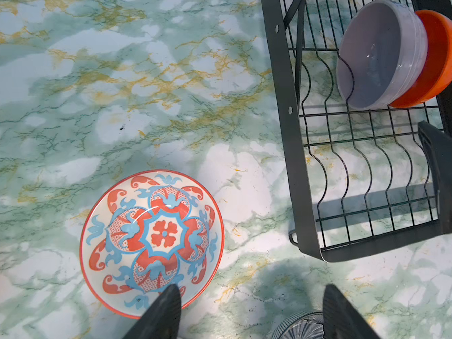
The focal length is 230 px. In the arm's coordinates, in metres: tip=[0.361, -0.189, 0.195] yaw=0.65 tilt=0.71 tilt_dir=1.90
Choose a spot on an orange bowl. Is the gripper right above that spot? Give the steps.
Orange bowl: at (440, 57)
Spot straight below the gripper: (211, 252)
Offset right in the image: about 0.253 m
Offset up in the image: about 0.204 m
Image right, in the arm's axes = (cos(yaw), sin(yaw)) = (cos(0.65), sin(0.65)) = (0.796, 0.605)
Image up, in the arm's axes = (-sin(yaw), cos(yaw)) = (-0.605, 0.796)
Move = offset right * image right + offset up * image up = 0.253 * (0.796, 0.605) + 0.204 * (-0.605, 0.796) = (0.078, 0.315) m
Goal = tip + move = (0.361, -0.189) + (0.078, 0.315) = (0.439, 0.126) m
Distance to move = sqrt(0.078^2 + 0.315^2) = 0.325 m
Lined up (within 0.02 m)? 0.325 >= 0.02, so no
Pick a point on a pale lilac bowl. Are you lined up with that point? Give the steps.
Pale lilac bowl: at (374, 52)
Spot straight below the gripper: (211, 252)
Offset right in the image: about 0.205 m
Offset up in the image: about 0.232 m
Image right, in the arm's axes = (cos(yaw), sin(yaw)) = (cos(0.65), sin(0.65)) = (0.796, 0.605)
Image up, in the arm's axes = (-sin(yaw), cos(yaw)) = (-0.605, 0.796)
Move = offset right * image right + offset up * image up = 0.205 * (0.796, 0.605) + 0.232 * (-0.605, 0.796) = (0.023, 0.309) m
Goal = tip + move = (0.361, -0.189) + (0.023, 0.309) = (0.384, 0.120) m
Distance to move = sqrt(0.023^2 + 0.309^2) = 0.310 m
Lined up (within 0.02 m)? 0.310 >= 0.02, so no
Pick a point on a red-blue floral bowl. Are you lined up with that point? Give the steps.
Red-blue floral bowl: at (151, 242)
Spot straight below the gripper: (211, 252)
Offset right in the image: about -0.062 m
Offset up in the image: about 0.007 m
Image right, in the arm's axes = (cos(yaw), sin(yaw)) = (cos(0.65), sin(0.65)) = (0.796, 0.605)
Image up, in the arm's axes = (-sin(yaw), cos(yaw)) = (-0.605, 0.796)
Move = offset right * image right + offset up * image up = -0.062 * (0.796, 0.605) + 0.007 * (-0.605, 0.796) = (-0.054, -0.032) m
Goal = tip + move = (0.361, -0.189) + (-0.054, -0.032) = (0.307, -0.221) m
Distance to move = sqrt((-0.054)^2 + (-0.032)^2) = 0.063 m
Lined up (within 0.02 m)? 0.063 >= 0.02, so no
